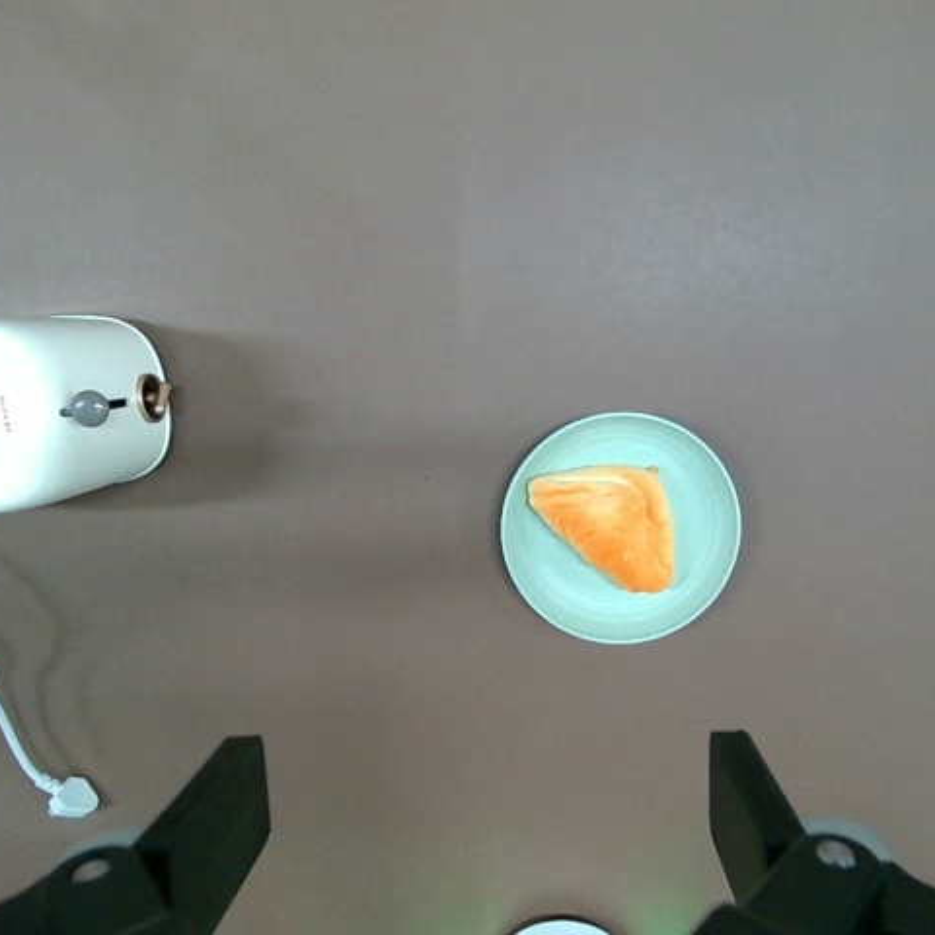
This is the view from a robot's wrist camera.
[INFO] the pastry - width (inches): 4.0
[INFO] the plate distance to camera (inches): 25.5
[INFO] the pastry depth from viewpoint (inches): 24.0
[INFO] the plug @ x=71, y=795 to the pastry @ x=612, y=526 straight line (inches): 21.9
